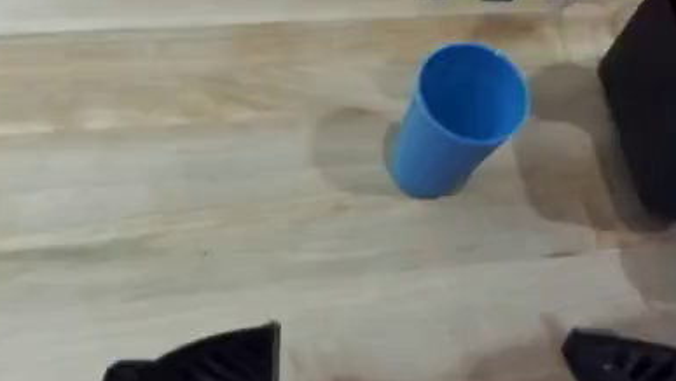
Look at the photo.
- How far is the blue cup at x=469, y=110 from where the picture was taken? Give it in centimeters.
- Approx. 47.1 cm.
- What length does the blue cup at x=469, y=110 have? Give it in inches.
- Approx. 4.4 in.
